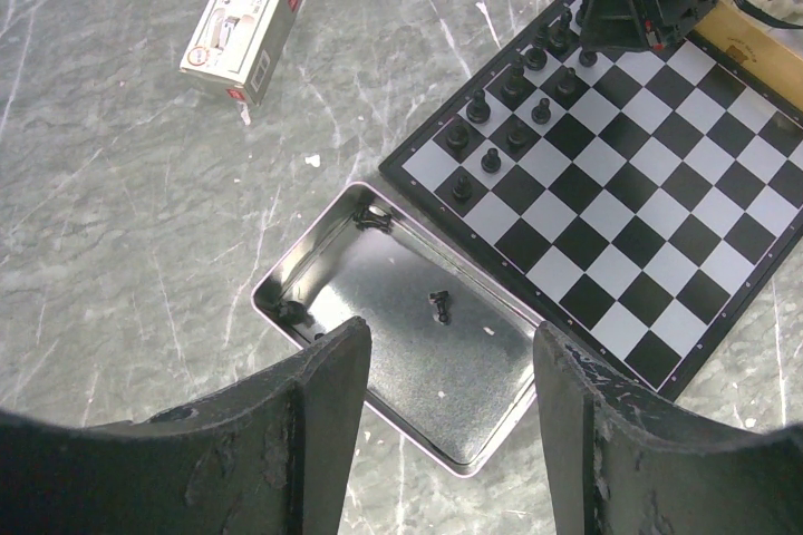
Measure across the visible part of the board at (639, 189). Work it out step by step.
Real size ≈ 28.1 cm
Edge pixels: (483, 69), (762, 283)
Size in the image = √((762 - 483)² + (283 - 69)²) = 352 px
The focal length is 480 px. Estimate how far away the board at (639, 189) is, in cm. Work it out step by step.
Distance = focal length × real size / size in the image = 480 × 28.1 / 352 = 38.3 cm
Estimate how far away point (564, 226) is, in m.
0.37
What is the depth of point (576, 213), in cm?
37.6
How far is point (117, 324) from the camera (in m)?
0.36
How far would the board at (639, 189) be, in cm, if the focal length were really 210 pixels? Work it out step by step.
Distance = focal length × real size / size in the image = 210 × 28.1 / 352 = 16.8 cm
